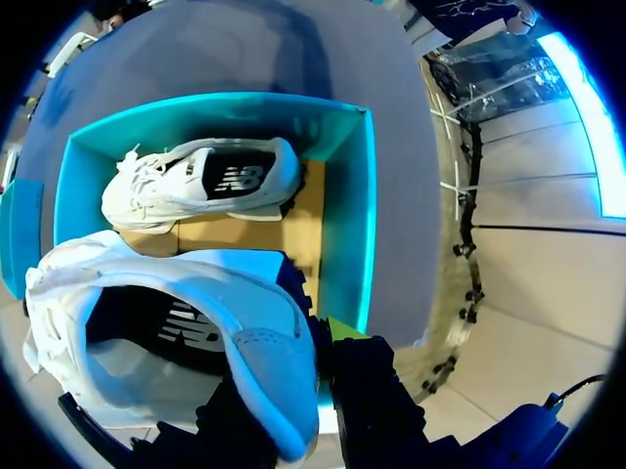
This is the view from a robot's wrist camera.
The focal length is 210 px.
In this photo, does the point at [171, 94] lie less than 100 mm from the point the shot was taken from? Answer yes or no.

no

Please report the distance between the lens and the point at [194, 180].

159 mm

Estimate the true distance between the point at [279, 202] and the point at [180, 183].

107 mm

Tell me how far into the scene the point at [343, 300] sits, measured from the camera.

203 mm

Could you estimate how far the point at [305, 61] is from the camera?

280 mm

Please tell me the depth of the point at [386, 122] as seen from the camera.

315 mm

